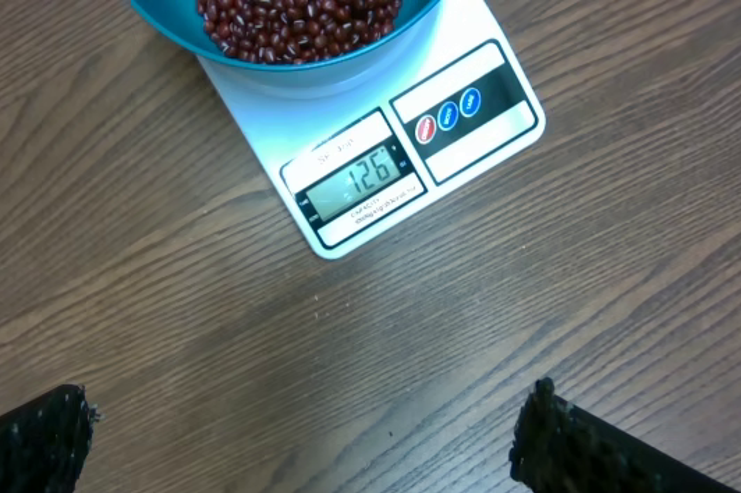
### relative position of the white scale at (369,141) wrt fingertips in gripper coords
(Unit: mm) Digits only. Count right and down and forward as positive.
+33, -16, +187

### How much more must the gripper move forward for its fingers to be level with the display at (360,180)? (Unit: mm) Digits only.
181

### What's the horizontal offset of the display at (360,180) from the tool tip in this view? (Unit: mm) Digits only. Count right as positive.
+28

